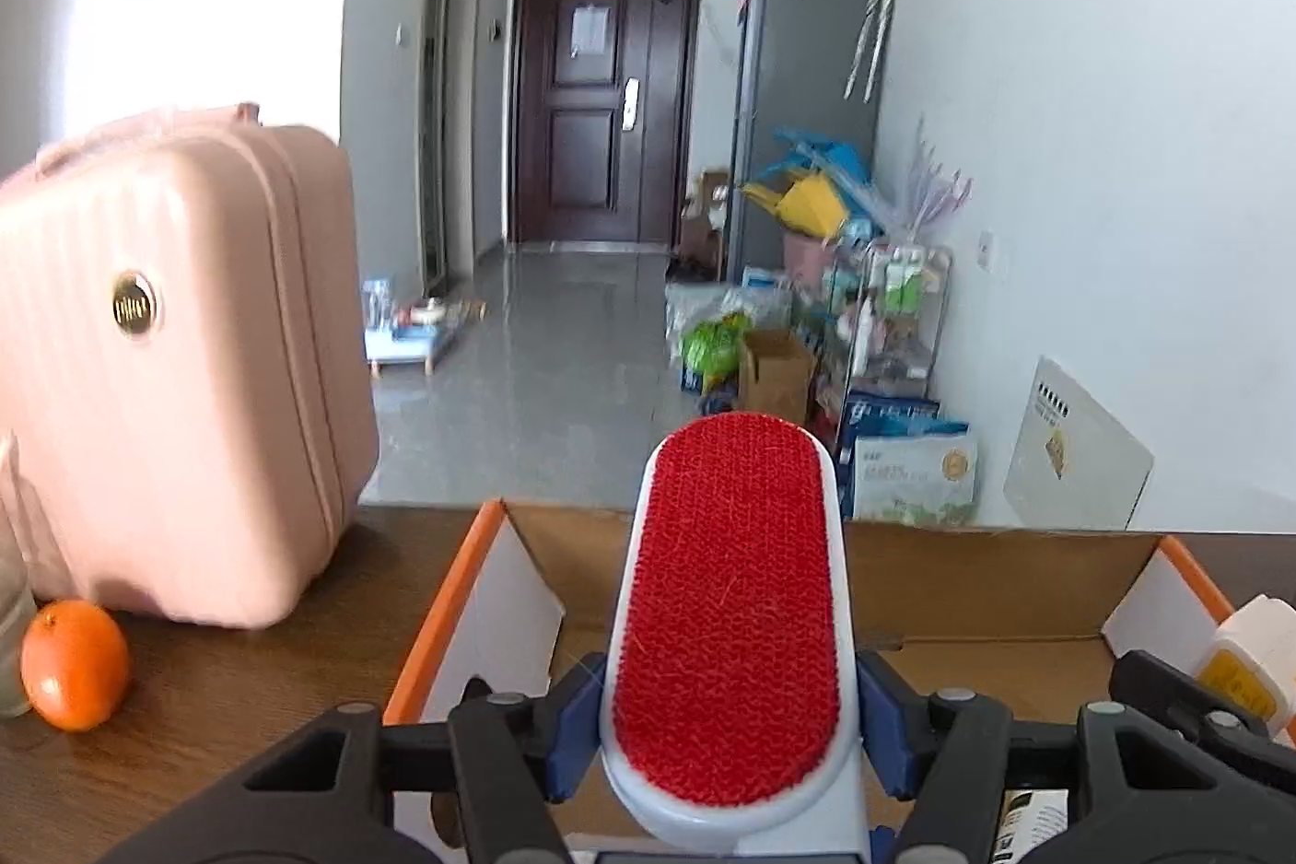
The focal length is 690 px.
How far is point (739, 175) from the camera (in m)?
2.51
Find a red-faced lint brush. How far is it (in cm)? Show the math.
Pixel: (729, 612)
Edges: (610, 638), (851, 626)
Size in the image = √((851 - 610)² + (638 - 626)²) = 241 px
Actual size ≈ 5.1 cm
Depth = focal length · actual size / size in the image = 690 · 5.1 / 241 = 14.6 cm
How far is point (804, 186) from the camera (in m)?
2.23
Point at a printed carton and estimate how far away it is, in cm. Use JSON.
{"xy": [1033, 814], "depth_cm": 20.9}
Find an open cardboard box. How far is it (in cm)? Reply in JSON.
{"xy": [996, 584], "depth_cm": 31.1}
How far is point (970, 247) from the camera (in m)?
1.62
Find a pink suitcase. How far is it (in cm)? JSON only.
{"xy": [176, 381], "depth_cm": 19.8}
